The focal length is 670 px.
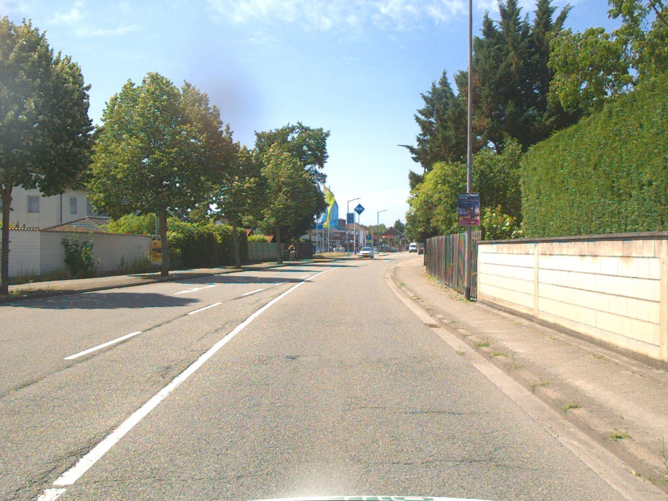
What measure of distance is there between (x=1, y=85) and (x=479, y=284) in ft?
43.3

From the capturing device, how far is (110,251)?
3276 centimetres

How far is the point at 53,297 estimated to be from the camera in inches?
755

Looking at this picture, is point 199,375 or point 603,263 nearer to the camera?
point 199,375

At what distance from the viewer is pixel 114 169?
32278 millimetres

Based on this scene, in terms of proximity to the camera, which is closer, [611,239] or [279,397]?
[279,397]

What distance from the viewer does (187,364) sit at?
28.6ft

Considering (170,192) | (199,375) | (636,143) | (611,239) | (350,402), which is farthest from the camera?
(170,192)

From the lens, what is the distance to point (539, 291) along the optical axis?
12679mm

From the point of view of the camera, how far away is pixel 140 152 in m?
27.3

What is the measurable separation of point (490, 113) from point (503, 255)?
863 inches

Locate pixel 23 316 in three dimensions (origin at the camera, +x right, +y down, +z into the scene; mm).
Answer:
(-6467, 1308, 14167)

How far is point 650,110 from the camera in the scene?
9.75 meters

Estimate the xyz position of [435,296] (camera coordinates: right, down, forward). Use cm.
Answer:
(302, 131, 2008)

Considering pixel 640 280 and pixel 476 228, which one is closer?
pixel 640 280

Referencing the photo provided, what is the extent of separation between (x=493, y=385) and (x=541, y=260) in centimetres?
554

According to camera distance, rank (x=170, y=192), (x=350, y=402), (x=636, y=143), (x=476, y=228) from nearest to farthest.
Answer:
(x=350, y=402) < (x=636, y=143) < (x=476, y=228) < (x=170, y=192)

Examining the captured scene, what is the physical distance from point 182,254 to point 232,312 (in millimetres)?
26618

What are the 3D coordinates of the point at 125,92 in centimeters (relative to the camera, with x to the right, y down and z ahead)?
(-923, -666, 2994)

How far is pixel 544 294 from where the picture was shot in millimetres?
12418

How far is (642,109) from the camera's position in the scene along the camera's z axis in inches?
393

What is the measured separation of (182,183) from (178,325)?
58.1 ft

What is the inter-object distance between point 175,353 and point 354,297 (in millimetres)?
11454
